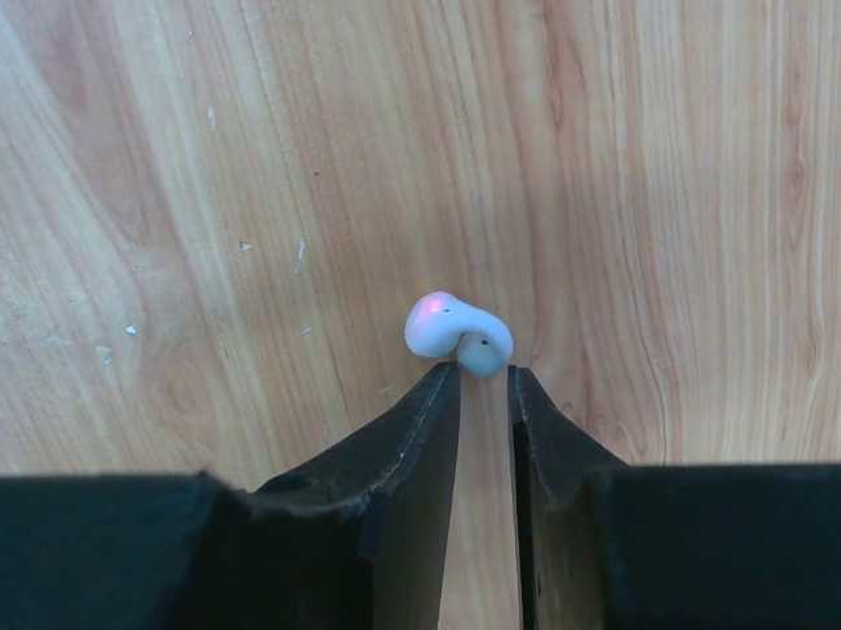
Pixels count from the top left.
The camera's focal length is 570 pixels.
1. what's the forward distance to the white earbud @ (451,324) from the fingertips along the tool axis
0.7 cm
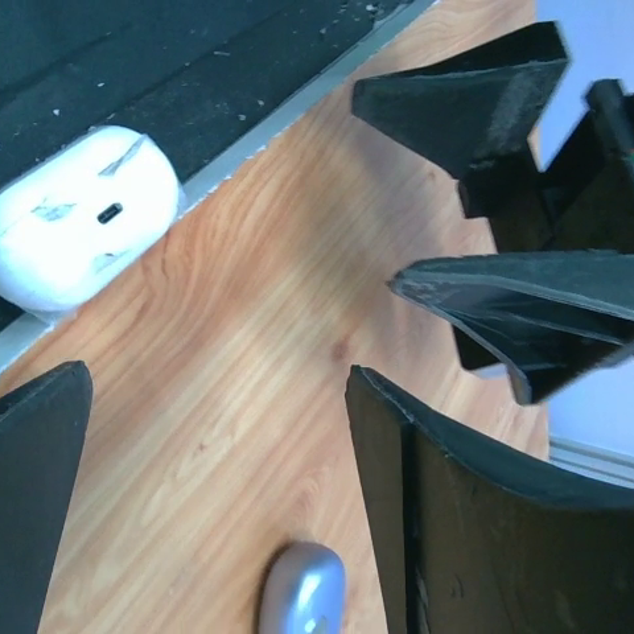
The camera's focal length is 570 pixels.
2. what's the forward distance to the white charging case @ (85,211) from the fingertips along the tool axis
3.8 cm
